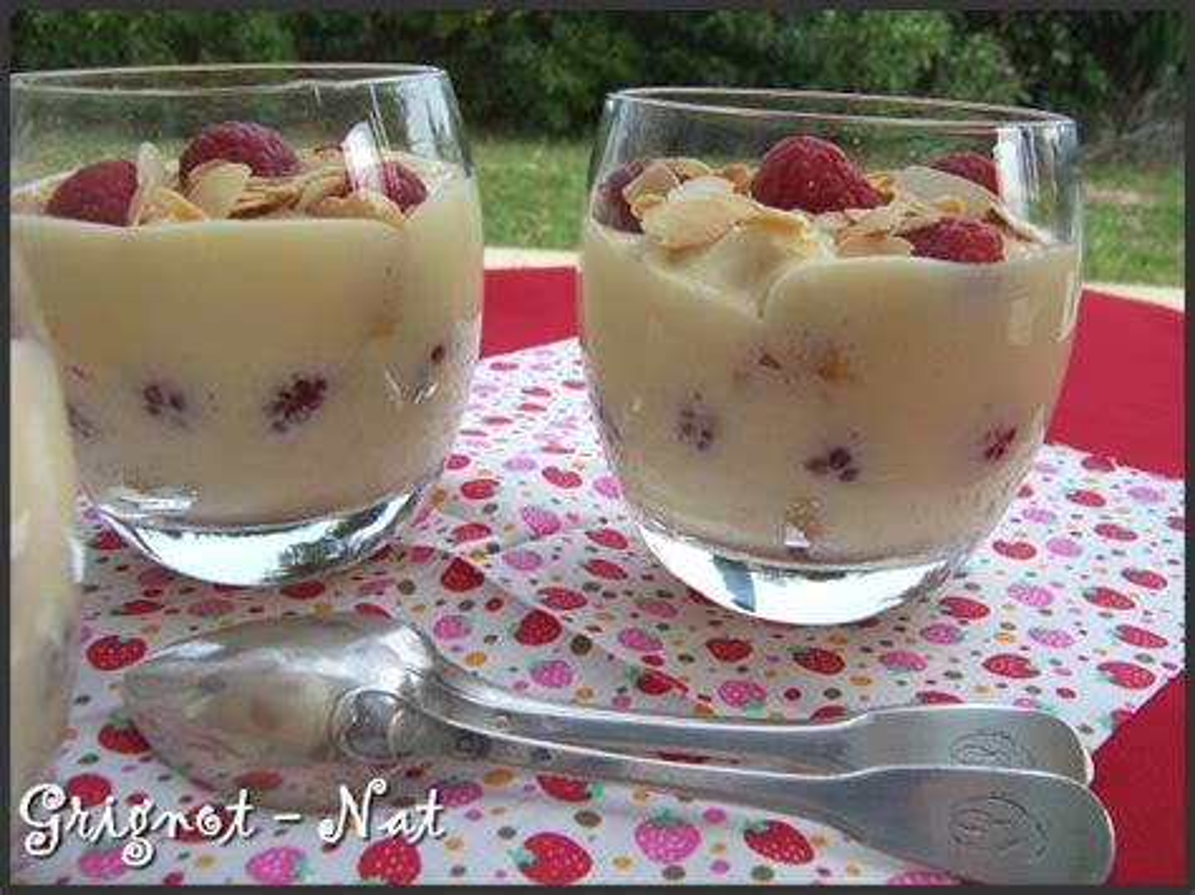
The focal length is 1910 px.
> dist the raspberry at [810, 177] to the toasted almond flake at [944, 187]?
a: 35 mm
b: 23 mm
b
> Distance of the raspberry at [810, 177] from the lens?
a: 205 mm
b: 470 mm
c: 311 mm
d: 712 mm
c
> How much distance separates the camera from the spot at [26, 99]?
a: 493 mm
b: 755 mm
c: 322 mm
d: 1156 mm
c
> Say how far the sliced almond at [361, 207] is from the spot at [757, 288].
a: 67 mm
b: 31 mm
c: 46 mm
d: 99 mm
a
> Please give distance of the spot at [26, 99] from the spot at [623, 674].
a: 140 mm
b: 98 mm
a
